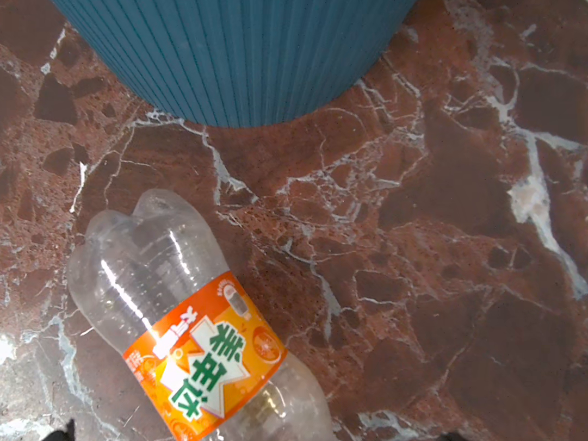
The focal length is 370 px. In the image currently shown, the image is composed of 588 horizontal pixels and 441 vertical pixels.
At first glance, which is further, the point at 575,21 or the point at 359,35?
the point at 575,21

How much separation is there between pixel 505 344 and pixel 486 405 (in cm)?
3.1

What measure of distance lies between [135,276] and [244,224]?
2.95 inches

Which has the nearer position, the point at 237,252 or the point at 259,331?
the point at 259,331

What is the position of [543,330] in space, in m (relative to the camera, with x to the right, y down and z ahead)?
(0.125, 0.054, 0.203)

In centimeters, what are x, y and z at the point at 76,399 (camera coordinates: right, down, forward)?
(-11.3, 8.7, 17.4)

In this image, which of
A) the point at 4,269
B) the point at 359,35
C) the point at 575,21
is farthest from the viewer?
the point at 575,21

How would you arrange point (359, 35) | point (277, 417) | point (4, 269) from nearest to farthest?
point (277, 417), point (359, 35), point (4, 269)

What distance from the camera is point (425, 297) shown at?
0.200 metres

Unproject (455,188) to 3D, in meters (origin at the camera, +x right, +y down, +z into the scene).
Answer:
(0.085, -0.015, 0.211)

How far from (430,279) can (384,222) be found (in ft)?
0.119

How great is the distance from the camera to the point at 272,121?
0.662 feet

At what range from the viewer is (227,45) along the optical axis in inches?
5.19

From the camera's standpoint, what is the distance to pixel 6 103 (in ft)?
0.641

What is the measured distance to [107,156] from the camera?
19.6 cm

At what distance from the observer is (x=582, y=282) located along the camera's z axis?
0.209 meters

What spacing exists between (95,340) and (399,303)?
16.0 cm

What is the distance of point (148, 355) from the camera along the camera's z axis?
0.413 feet

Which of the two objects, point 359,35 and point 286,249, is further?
point 286,249

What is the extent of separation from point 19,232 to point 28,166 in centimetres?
3.5

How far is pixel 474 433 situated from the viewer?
19.1 cm

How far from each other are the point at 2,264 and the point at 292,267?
157 mm

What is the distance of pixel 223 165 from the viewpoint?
0.201 m
